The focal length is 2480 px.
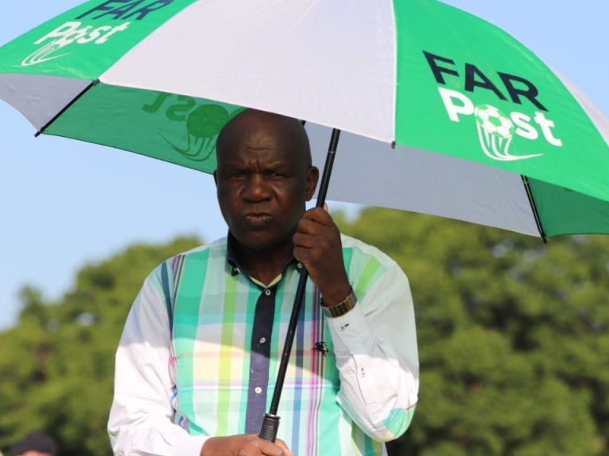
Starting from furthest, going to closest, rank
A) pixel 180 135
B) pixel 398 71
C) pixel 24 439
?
pixel 24 439, pixel 180 135, pixel 398 71

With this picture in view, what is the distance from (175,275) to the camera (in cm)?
797

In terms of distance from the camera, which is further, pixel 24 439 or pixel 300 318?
pixel 24 439

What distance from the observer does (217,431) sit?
297 inches

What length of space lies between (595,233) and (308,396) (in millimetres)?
1944

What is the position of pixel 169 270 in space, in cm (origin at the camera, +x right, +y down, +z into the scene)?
(-44, 14, 800)

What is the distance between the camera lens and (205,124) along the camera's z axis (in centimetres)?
948

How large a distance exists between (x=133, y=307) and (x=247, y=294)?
41 centimetres

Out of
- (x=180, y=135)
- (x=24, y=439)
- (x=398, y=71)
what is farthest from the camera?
(x=24, y=439)

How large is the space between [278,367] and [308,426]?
0.21m

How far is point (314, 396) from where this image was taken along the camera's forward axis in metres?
7.58

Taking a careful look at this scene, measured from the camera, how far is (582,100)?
811cm

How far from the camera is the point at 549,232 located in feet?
31.0

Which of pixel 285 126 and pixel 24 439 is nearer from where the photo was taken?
pixel 285 126

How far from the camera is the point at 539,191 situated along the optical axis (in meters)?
9.40

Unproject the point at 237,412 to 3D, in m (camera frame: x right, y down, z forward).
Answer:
(-0.20, 0.57, 7.57)

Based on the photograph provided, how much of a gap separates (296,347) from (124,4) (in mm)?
1307

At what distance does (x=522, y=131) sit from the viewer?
714 cm

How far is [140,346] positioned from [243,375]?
1.35 ft

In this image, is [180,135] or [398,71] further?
[180,135]

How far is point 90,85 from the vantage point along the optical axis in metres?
9.24

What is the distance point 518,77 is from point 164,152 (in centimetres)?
233

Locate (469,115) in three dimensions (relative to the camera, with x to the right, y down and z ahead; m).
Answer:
(0.47, -0.32, 6.98)
